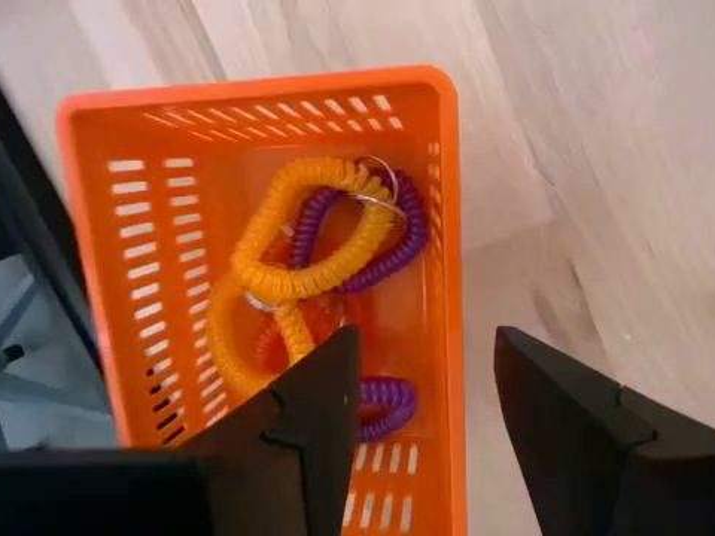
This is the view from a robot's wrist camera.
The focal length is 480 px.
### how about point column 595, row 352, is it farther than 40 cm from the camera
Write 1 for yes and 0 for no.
0

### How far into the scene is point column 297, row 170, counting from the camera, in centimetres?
It's about 17 cm away.

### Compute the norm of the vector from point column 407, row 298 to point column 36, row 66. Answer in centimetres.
Roughly 18 cm.

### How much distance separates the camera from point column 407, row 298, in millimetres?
It's roughly 190 mm from the lens.

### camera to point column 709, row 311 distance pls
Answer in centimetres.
Close to 17 cm.

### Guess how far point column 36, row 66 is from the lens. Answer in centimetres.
About 20 cm.

